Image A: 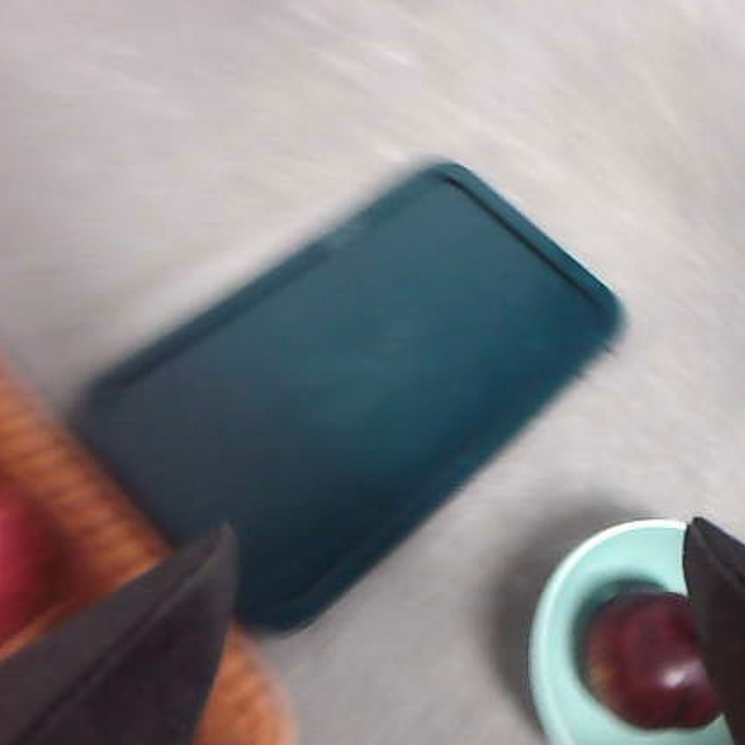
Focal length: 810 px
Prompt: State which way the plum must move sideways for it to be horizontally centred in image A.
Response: left

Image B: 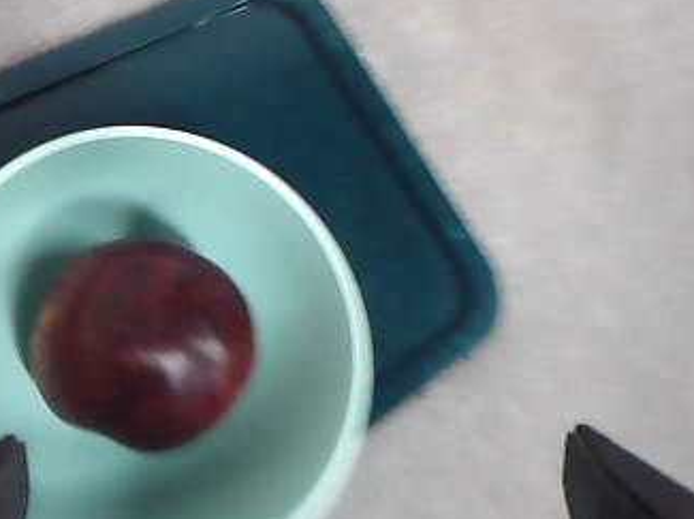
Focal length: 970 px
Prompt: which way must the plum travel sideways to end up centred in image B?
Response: right

